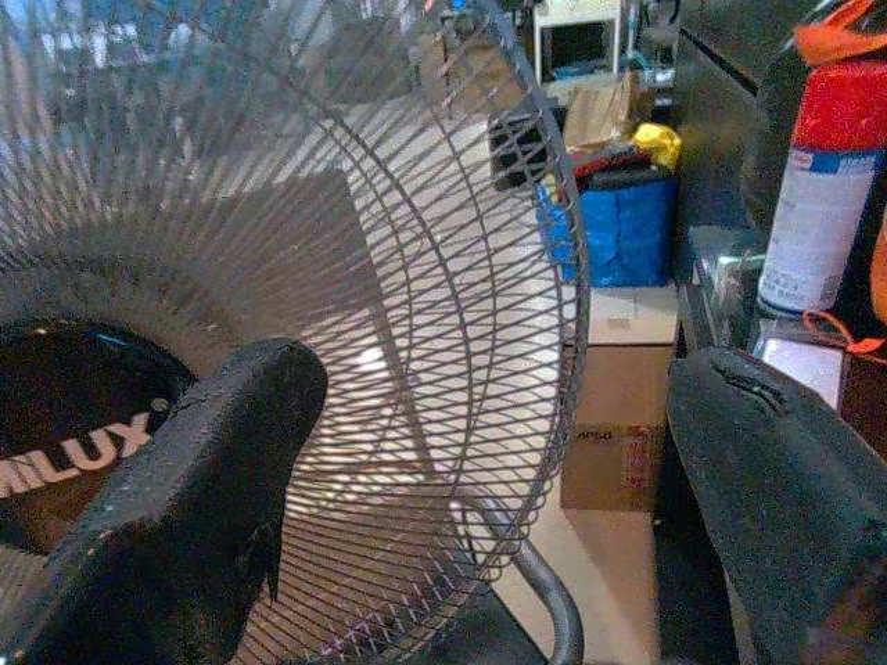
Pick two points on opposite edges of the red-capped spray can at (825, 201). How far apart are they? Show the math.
Real size ≈ 19.9 cm
Edges: (801, 311), (857, 61)
Size in pixels = √((857 - 801)² + (311 - 61)²) = 256 px
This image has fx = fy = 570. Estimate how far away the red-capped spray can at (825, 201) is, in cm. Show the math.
Depth = focal length × real size / size in pixels = 570 × 19.9 / 256 = 44.3 cm
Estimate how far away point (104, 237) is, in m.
0.17
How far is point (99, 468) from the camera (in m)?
0.17
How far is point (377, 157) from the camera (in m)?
0.20
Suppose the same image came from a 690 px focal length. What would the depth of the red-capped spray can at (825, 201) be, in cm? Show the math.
Depth = focal length × real size / size in pixels = 690 × 19.9 / 256 = 53.6 cm
